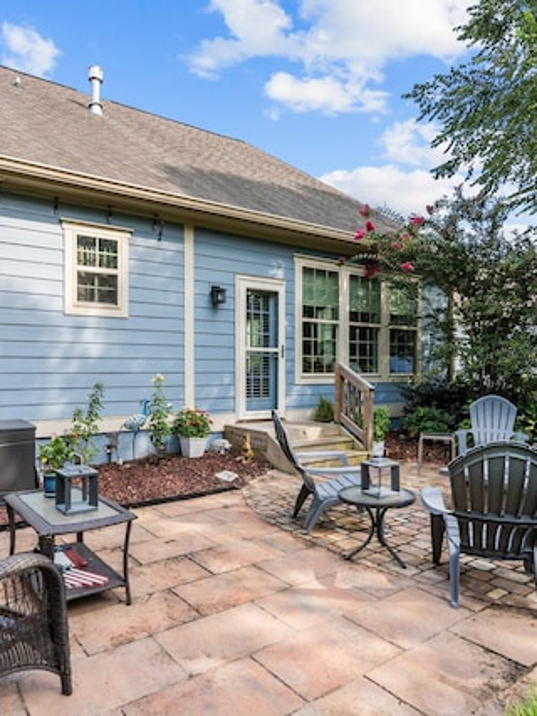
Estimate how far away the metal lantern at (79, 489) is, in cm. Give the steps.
Edges: (72, 464), (72, 514)
Real size: about 30.5 cm
Size in pixels = 514 - 464 = 50 px
Focal length: about 510 px
Distance from the camera = focal length * real size / size in pixels = 510 * 30.5 / 50 = 311.1 cm
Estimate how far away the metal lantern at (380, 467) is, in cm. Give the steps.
Edges: (360, 476), (400, 476)
Real size: about 30.2 cm
Size in pixels = 400 - 360 = 40 px
Distance from the camera = focal length * real size / size in pixels = 510 * 30.2 / 40 = 385.1 cm
